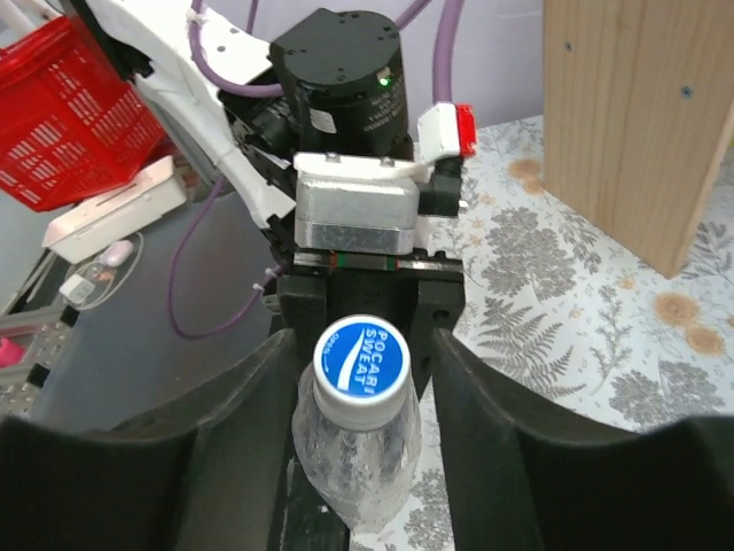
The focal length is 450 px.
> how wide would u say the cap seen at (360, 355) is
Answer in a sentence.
My estimate is 1.1 inches.
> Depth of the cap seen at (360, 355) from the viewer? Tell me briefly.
About 5.4 inches.
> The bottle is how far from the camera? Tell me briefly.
Maybe 5.3 inches.
